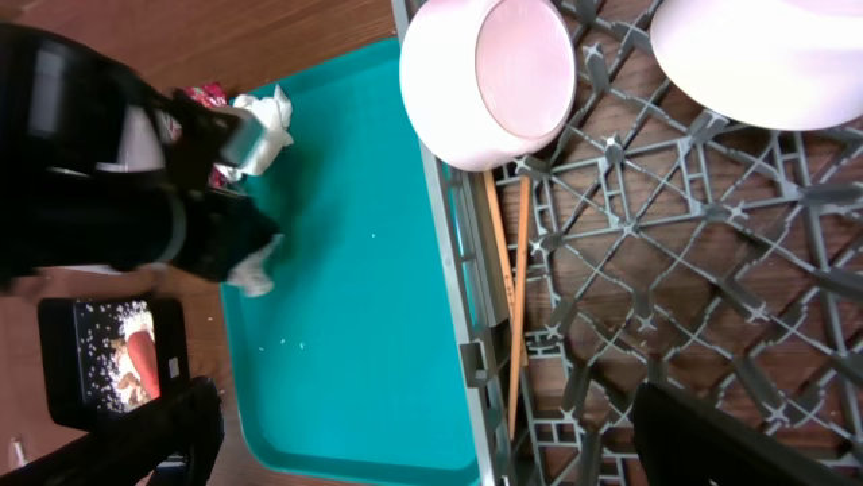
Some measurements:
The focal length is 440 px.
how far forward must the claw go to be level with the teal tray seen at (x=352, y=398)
About 26.5 cm along the axis.
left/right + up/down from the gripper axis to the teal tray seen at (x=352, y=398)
The gripper should go 7.8 cm to the left and 25.9 cm down.
